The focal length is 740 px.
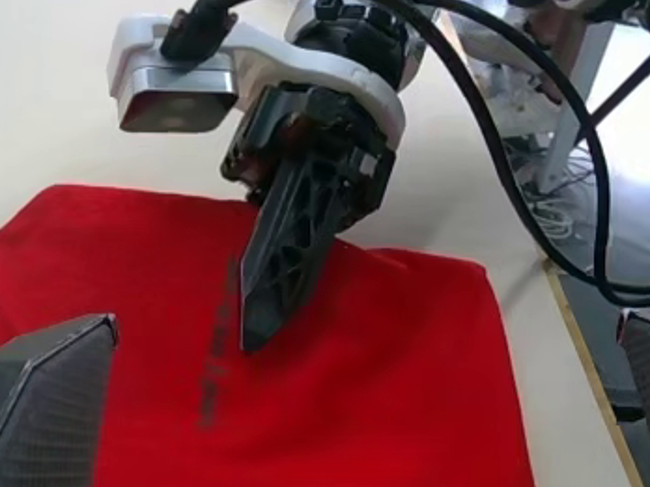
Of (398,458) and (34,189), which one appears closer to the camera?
(398,458)

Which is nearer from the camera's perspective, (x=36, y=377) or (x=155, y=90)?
(x=36, y=377)

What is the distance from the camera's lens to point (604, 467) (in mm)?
246

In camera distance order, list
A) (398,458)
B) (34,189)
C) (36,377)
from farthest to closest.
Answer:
(34,189)
(398,458)
(36,377)

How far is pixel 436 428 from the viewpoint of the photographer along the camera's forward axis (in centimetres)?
23.8

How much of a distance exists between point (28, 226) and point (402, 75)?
16.2cm

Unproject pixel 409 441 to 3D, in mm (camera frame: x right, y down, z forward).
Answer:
(27, 63, 233)

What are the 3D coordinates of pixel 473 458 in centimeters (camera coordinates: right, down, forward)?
(4.7, 6.8, 23.1)

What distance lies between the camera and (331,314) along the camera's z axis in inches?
10.29

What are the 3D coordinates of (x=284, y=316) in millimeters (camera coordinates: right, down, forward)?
(-14, 24, 243)

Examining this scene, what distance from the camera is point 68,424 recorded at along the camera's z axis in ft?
0.260

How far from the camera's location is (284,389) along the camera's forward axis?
0.237 m

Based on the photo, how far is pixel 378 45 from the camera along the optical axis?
0.283 meters

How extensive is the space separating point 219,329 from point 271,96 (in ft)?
0.283

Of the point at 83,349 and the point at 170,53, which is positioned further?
the point at 170,53

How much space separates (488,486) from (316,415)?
5.7 cm

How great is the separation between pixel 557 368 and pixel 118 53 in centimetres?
19.7

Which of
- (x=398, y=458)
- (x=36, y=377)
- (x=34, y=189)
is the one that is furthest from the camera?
(x=34, y=189)

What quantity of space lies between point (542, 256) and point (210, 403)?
0.169 meters

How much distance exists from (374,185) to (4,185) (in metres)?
0.185

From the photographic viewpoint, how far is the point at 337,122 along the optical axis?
262mm

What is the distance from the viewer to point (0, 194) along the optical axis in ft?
1.103

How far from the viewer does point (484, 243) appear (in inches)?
13.05
